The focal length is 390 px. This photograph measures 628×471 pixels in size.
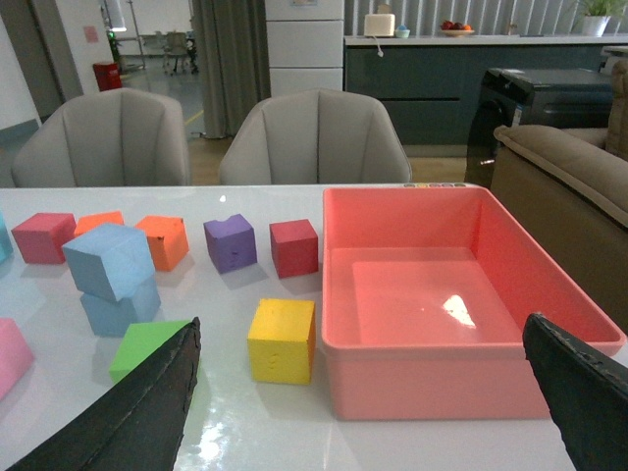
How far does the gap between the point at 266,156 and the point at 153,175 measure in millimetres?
315

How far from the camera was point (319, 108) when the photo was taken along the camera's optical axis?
1.016 m

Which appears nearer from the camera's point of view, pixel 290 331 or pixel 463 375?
pixel 463 375

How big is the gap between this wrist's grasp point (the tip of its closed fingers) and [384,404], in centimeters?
28.9

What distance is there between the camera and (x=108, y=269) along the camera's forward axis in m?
0.411

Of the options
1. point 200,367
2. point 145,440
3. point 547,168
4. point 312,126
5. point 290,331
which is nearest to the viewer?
point 145,440

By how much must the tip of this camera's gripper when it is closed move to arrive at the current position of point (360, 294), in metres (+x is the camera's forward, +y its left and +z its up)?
(0.434, -0.055, -0.052)

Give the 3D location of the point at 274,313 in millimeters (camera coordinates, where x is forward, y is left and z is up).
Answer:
(404, 42, -76)

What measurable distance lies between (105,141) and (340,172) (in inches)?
25.82

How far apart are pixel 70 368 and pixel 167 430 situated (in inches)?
17.20

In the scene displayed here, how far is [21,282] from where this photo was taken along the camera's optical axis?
22.56 inches

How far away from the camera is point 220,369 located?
1.401 ft

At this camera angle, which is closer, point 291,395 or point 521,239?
point 291,395

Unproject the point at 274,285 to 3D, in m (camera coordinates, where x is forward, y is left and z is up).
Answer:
(0.560, 0.058, -0.064)

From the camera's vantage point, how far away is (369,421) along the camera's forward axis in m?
0.371

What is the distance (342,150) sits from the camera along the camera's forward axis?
1030 mm

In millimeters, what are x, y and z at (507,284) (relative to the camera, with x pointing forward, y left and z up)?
(500, -248, -56)

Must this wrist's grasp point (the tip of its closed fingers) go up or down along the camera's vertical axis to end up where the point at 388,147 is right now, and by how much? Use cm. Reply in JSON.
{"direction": "up", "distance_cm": 25.6}

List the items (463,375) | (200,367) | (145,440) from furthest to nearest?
(200,367) > (463,375) > (145,440)

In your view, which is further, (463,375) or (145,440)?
(463,375)

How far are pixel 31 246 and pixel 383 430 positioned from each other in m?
0.576

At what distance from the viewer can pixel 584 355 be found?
79mm

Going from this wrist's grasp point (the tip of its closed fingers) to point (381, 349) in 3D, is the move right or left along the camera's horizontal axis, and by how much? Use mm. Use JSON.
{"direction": "right", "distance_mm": 46}

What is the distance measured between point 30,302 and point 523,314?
0.641m

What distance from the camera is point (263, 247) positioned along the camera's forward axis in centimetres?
64.8

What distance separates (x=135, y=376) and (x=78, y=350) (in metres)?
0.458

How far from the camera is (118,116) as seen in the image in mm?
1059
